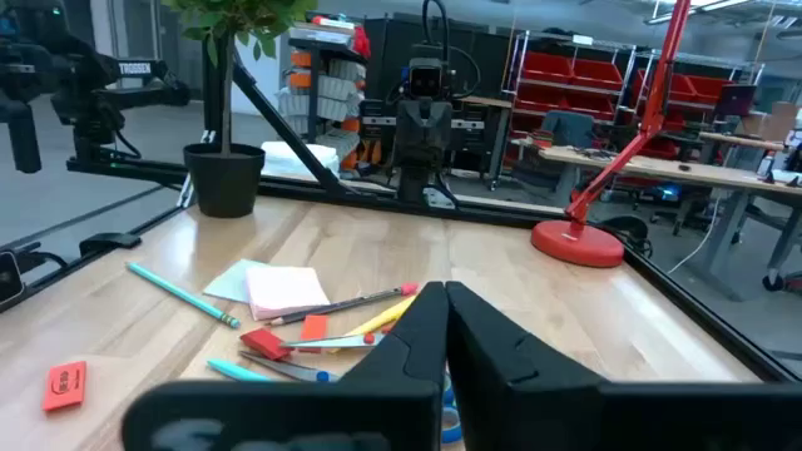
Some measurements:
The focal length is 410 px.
(1) Reading the image from right to left, which do you come to first, the red block eraser near (x=65, y=390) or the blue scissors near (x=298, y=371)? Answer in JSON.
Solution: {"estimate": "the blue scissors"}
(2) To set a cup at the far right of the pair in the image, next to which object should it go, the red block eraser near (x=65, y=390) or the orange block eraser near (x=316, y=321)? Answer in JSON.
Solution: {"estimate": "the orange block eraser"}
